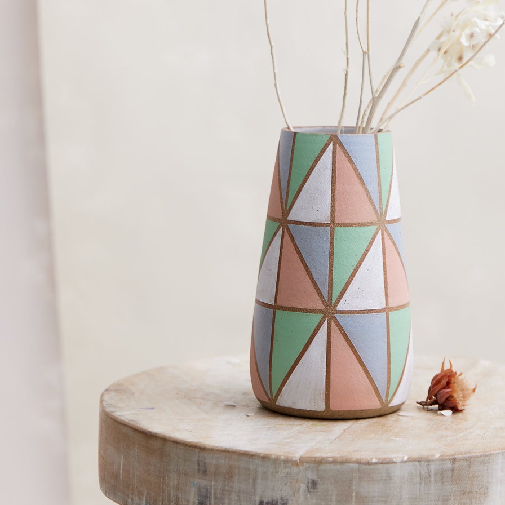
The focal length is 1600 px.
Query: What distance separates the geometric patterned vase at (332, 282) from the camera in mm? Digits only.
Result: 1039
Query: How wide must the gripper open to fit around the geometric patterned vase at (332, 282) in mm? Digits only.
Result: 96
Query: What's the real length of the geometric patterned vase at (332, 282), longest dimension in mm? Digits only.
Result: 190
